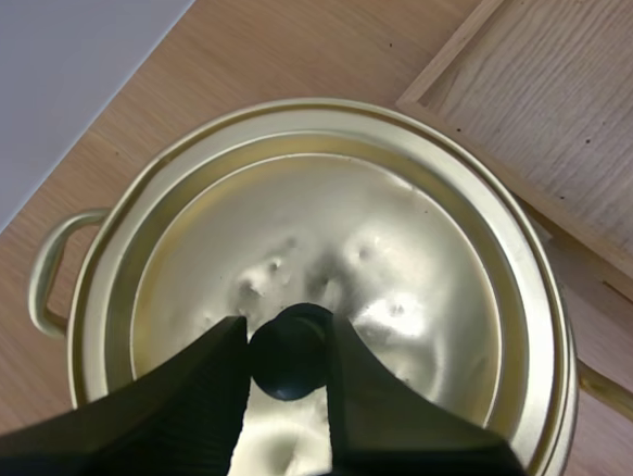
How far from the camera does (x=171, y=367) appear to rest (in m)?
0.089

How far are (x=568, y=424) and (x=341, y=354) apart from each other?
9.0 cm

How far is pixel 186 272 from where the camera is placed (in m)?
0.158

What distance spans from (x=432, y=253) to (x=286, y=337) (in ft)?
0.190

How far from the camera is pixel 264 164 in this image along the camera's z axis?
0.156 m

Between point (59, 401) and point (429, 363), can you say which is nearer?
point (429, 363)

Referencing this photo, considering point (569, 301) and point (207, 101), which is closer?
point (569, 301)

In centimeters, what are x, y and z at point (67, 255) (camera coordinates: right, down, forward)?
(-14.6, 1.0, 25.2)

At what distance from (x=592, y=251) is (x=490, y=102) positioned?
8.7 cm

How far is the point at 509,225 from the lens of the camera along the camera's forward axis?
0.137 m

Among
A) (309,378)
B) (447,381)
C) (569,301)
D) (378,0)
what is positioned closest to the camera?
(309,378)

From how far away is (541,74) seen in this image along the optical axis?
20.7 cm

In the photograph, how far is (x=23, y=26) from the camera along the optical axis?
10.91 inches

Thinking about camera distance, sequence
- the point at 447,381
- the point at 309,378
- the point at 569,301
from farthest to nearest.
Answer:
the point at 569,301
the point at 447,381
the point at 309,378

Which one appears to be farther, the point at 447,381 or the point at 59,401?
the point at 59,401

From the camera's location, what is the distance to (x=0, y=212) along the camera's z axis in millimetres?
259

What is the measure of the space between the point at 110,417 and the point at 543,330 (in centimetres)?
12.6

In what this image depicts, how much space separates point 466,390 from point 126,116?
0.777ft

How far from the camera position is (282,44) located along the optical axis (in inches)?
9.58

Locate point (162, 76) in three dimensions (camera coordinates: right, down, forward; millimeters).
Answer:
(-93, -98, 255)

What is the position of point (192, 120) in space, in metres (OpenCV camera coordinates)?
(-0.072, -0.069, 0.248)

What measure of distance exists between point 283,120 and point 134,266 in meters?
0.076

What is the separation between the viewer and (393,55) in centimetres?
23.1
